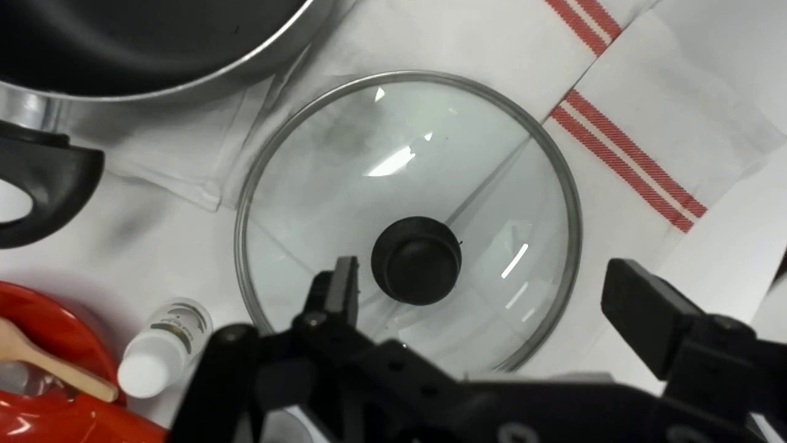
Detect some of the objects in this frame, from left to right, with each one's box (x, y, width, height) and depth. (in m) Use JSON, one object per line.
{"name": "red bowl", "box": [0, 282, 165, 161], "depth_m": 0.328}
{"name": "black pan", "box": [0, 0, 335, 248], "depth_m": 0.284}
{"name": "white bottle", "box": [117, 298, 96, 100], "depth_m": 0.292}
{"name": "white red-striped towel", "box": [224, 0, 431, 206], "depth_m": 0.308}
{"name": "glass lid", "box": [235, 71, 346, 305], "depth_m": 0.329}
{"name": "white red-striped towel", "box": [523, 11, 262, 365], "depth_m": 0.329}

